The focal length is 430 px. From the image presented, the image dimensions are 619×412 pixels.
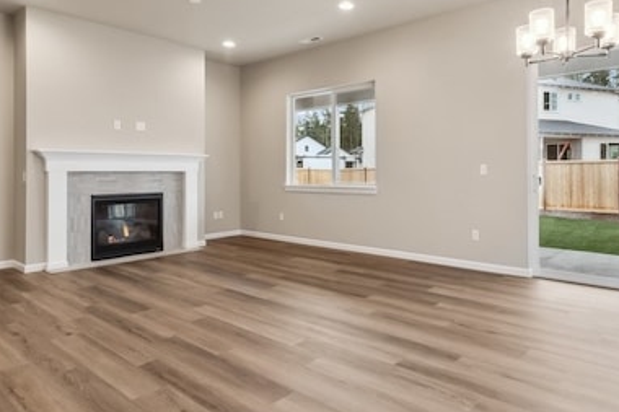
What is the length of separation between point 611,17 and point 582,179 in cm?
276

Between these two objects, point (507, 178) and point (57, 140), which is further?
point (57, 140)

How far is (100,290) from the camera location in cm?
443

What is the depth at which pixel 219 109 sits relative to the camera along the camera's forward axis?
7.59 meters

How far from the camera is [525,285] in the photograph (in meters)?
4.14

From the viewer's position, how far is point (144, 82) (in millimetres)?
6060

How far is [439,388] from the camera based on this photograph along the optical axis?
228 cm

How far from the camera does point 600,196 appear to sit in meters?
4.46

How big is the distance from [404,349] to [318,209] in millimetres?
3967

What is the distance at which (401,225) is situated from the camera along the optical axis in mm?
5575

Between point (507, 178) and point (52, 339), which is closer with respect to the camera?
point (52, 339)

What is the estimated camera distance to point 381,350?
2.79 metres

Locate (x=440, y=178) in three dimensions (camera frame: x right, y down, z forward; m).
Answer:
(1.61, -0.34, 5.12)

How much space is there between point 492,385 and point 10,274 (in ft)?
16.9

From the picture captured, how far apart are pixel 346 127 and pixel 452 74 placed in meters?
1.98

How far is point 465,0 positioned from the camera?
4509 mm

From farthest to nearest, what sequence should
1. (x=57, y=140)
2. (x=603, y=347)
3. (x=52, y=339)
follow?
(x=57, y=140), (x=52, y=339), (x=603, y=347)

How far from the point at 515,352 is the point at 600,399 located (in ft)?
1.97

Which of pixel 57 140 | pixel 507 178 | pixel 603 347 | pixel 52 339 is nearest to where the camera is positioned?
pixel 603 347

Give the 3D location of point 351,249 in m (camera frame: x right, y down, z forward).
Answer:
(0.62, 0.61, 6.19)

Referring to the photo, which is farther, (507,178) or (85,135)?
(85,135)

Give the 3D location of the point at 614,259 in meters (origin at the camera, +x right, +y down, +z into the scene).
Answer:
(3.62, 0.63, 4.84)

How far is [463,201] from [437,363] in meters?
2.76
